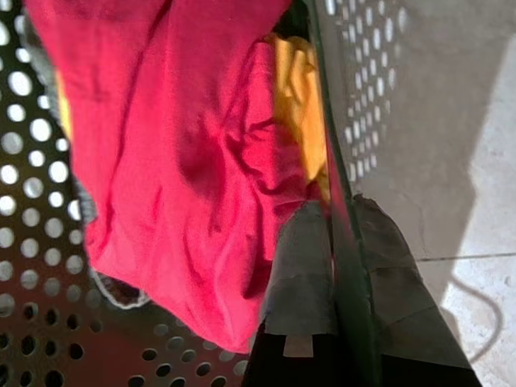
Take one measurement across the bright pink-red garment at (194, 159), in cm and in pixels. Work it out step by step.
True size ≈ 14.5 cm
Endpoints: (72, 166), (299, 153)
Apparent size = √((299 - 72)² + (166 - 153)²) = 227 px
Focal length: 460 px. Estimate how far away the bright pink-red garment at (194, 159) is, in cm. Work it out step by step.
Depth = focal length · true size / apparent size = 460 · 14.5 / 227 = 29.4 cm
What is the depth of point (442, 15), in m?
0.370
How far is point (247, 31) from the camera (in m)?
0.288
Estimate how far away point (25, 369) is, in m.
0.300
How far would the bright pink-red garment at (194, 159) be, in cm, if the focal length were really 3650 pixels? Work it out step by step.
Depth = focal length · true size / apparent size = 3650 · 14.5 / 227 = 233.1 cm
